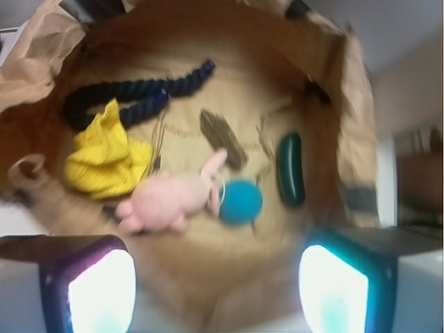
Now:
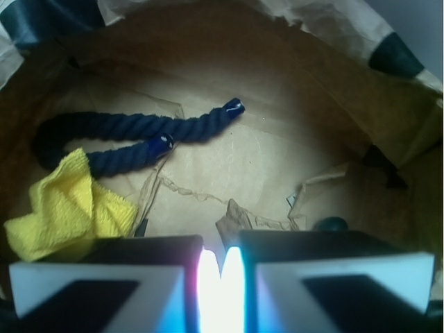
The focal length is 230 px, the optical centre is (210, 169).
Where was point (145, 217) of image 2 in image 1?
[158, 154]
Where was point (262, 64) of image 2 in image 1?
[223, 32]
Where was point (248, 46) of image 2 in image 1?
[211, 20]
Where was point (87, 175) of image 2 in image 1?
[119, 121]
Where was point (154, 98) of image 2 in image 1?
[148, 67]
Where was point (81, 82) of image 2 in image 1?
[89, 63]
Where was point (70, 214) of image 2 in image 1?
[116, 142]
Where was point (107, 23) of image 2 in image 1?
[126, 11]
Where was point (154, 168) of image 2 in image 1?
[158, 119]
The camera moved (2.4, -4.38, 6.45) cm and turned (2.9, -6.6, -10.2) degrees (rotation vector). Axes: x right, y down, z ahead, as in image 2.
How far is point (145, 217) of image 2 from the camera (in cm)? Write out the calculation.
Match in image 1: (158, 154)
Lens distortion: small
Without the rotation = (158, 154) rotated by (-2.9, 6.6, 10.2) degrees = (188, 159)
Shift in y = 159 - 217 = -58 px
Pixels from centre = 159 - 169 = -10 px
Depth = (focal length * move down - pixels from centre * move ahead) / shift = (230 * (-4.38) - (-10) * 6.45) / (-58) = (-1007.4 - (-64.5)) / (-58) = -942.9 / (-58) = 16.3 cm
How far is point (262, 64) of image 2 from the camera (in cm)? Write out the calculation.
Match in image 1: (223, 32)
Lens distortion: too large to triangulate
Depth by eye ~ 15.6 cm
